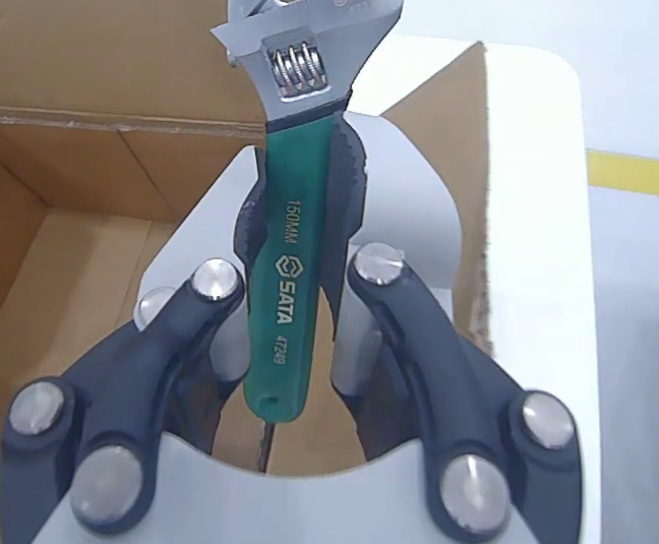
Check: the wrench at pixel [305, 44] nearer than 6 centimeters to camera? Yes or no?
no
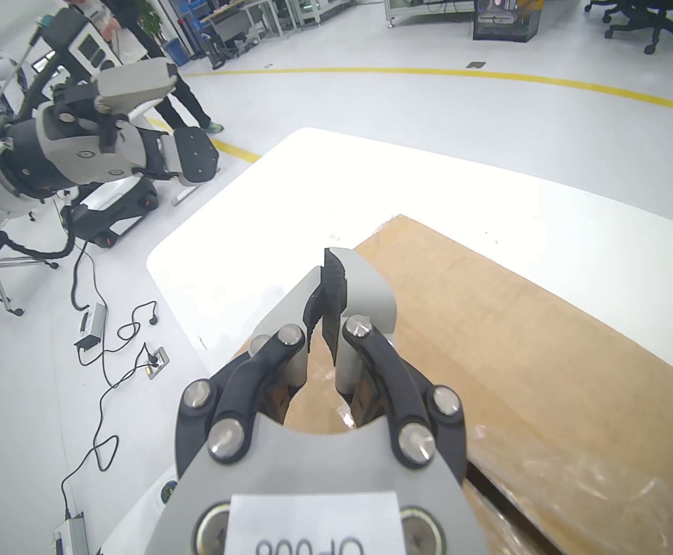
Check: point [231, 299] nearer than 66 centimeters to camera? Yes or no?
yes
